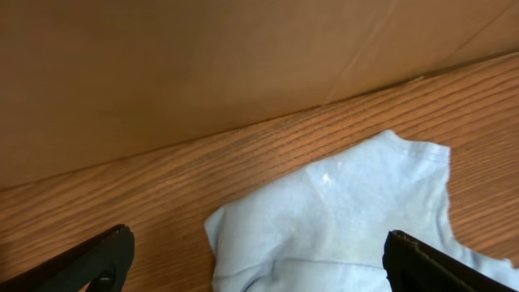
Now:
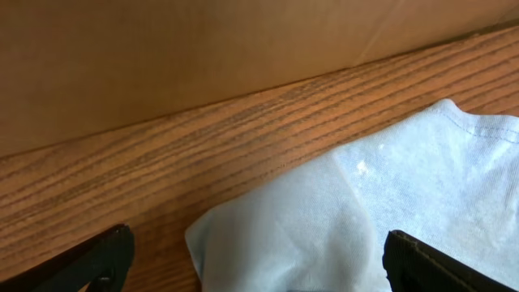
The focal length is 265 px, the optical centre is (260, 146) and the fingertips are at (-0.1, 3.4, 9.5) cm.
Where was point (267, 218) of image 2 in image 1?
[259, 213]
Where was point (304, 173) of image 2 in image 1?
[285, 182]
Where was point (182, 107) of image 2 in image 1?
[199, 135]
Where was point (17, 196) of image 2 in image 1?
[88, 197]
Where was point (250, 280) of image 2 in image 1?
[247, 254]
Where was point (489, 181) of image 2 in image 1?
[415, 188]
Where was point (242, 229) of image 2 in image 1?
[242, 220]
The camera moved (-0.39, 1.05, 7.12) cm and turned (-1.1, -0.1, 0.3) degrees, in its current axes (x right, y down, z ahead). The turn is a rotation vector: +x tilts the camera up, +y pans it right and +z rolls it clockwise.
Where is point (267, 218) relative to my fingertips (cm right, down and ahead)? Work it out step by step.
Match in image 1: (259, 213)
Lens distortion: small, but the point shifts too little to triangulate reliably
Depth: about 15.0 cm
Right of the camera = (x - centre x) * depth / focal length = (267 - 260) * 15.0 / 265 = 0.4 cm
Down from the camera = (y - centre y) * depth / focal length = (218 - 146) * 15.0 / 265 = 4.1 cm
Offset = (right, down, depth) - fingertips = (0.4, 4.1, 15.0) - (-0.1, 3.4, 9.5) = (0.5, 0.7, 5.5) cm
Is that point where the fingertips would close? no
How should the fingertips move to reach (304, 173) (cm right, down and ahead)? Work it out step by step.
Match in image 1: (285, 182)
Lens distortion: small, but the point shifts too little to triangulate reliably
Depth: about 15.9 cm
Right of the camera = (x - centre x) * depth / focal length = (304 - 260) * 15.9 / 265 = 2.6 cm
Down from the camera = (y - centre y) * depth / focal length = (173 - 146) * 15.9 / 265 = 1.6 cm
Offset = (right, down, depth) - fingertips = (2.6, 1.6, 15.9) - (-0.1, 3.4, 9.5) = (2.7, -1.8, 6.4) cm
Is that point where the fingertips would close? no
